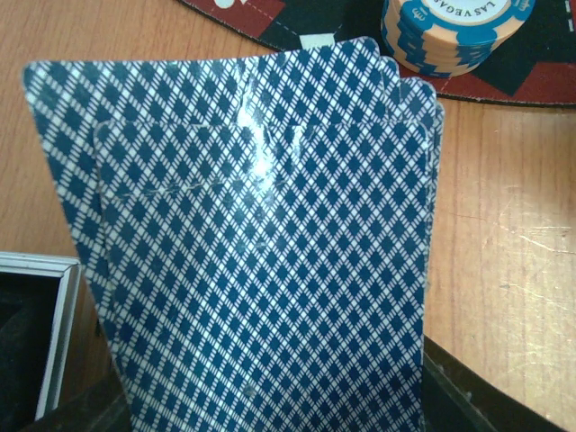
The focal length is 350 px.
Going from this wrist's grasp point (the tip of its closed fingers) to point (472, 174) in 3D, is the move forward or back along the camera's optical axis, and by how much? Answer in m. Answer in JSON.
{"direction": "forward", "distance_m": 0.019}

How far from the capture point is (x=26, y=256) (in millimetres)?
84

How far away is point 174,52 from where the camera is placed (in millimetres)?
128

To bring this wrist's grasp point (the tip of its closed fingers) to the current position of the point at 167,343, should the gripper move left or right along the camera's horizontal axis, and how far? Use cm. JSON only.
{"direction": "left", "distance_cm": 2.2}

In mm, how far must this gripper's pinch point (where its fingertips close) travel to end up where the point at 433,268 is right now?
51

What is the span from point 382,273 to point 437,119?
0.099 ft

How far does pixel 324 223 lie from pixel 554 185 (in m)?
0.094

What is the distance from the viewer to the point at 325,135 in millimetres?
63

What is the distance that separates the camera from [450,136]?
11.7 cm

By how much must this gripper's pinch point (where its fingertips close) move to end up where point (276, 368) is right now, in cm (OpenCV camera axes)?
(-0.3, -0.6, -2.9)

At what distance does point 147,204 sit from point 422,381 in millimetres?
59

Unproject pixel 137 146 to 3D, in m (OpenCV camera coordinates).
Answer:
(-0.023, -0.011, 0.054)

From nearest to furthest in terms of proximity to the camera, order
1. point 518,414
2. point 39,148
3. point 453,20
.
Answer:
point 518,414 < point 453,20 < point 39,148

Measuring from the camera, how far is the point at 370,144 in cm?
6.4

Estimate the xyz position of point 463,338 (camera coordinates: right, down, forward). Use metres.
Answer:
(0.053, 0.037, 0.105)

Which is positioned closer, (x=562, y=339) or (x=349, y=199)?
(x=349, y=199)

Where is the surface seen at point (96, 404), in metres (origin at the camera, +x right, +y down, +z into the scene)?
(-0.030, 0.030, 0.056)

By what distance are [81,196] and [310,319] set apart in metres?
0.043

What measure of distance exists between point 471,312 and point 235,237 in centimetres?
8.3

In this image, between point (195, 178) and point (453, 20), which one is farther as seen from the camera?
point (453, 20)

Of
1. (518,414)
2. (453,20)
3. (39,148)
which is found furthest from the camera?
(39,148)

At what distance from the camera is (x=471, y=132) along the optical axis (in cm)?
11.7

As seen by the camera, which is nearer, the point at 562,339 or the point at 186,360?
the point at 186,360

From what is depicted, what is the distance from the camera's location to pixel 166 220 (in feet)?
0.188

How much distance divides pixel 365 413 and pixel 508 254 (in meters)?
0.072

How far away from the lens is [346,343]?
66 mm

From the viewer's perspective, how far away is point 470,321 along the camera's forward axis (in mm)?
106
